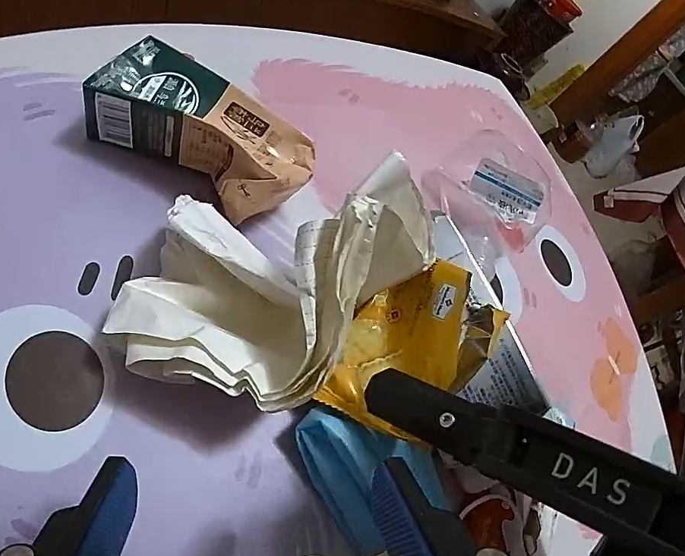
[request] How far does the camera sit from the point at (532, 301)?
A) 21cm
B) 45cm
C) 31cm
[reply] C
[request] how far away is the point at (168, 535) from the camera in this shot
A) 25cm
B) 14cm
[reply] B
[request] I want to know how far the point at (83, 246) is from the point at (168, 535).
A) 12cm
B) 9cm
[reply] A
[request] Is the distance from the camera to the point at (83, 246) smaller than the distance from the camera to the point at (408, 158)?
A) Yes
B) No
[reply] A
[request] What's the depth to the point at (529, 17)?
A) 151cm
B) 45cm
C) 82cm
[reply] A
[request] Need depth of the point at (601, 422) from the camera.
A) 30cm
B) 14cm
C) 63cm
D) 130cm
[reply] A
